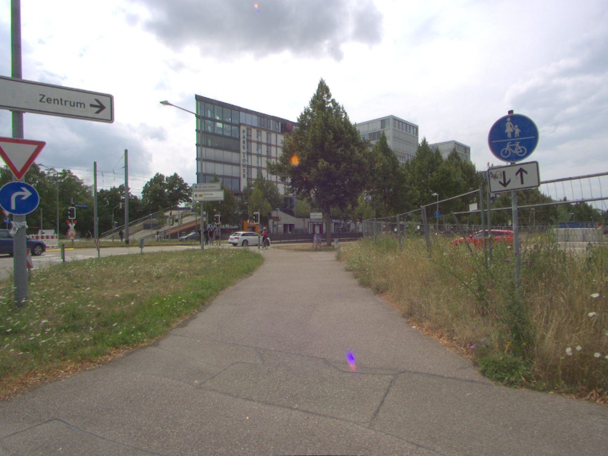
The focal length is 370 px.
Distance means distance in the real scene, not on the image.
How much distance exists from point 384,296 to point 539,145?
430cm

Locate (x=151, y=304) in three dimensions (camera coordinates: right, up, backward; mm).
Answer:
(-2855, -1381, -7100)

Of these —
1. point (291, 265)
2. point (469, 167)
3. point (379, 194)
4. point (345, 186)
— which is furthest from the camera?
point (469, 167)

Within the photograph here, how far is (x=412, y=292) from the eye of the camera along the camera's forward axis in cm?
618

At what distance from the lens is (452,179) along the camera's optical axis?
45563 mm

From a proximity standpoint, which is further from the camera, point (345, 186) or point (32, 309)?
point (345, 186)

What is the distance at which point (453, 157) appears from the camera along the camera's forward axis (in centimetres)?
5622

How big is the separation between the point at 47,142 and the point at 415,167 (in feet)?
157

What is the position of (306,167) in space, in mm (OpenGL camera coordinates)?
(237, 5018, -32124)

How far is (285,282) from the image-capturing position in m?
10.9

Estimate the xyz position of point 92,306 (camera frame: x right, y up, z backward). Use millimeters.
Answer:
(-3461, -1234, -6238)

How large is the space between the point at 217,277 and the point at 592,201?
29.9 ft

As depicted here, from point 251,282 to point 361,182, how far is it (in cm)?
2098

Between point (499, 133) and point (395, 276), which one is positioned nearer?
point (499, 133)

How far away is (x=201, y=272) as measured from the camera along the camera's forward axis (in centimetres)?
1217

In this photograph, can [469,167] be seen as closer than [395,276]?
No

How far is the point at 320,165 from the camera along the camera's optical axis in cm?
3469

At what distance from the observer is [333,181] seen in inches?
1226

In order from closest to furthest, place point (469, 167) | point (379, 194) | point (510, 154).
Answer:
1. point (510, 154)
2. point (379, 194)
3. point (469, 167)

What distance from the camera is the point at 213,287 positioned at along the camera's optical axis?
899 cm

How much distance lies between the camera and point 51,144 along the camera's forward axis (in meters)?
7.59

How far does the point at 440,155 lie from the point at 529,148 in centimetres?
4755

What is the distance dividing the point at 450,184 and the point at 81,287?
44.4 metres
